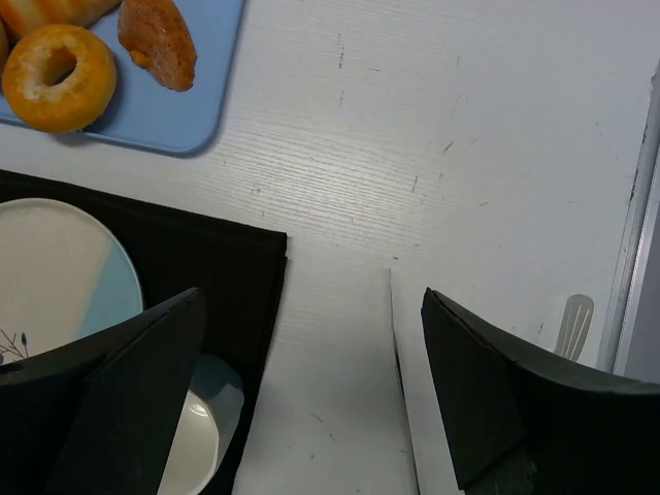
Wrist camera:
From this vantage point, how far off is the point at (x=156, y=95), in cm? Close to 37.8 centimeters.
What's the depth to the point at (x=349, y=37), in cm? Looks like 37.0 centimeters.
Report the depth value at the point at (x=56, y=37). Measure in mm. That's 345 millimeters.
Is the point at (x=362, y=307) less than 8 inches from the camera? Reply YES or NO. NO
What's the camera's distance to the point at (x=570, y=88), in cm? The camera is 35.8 centimeters from the point at (x=570, y=88).
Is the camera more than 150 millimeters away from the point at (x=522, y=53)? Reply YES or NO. YES
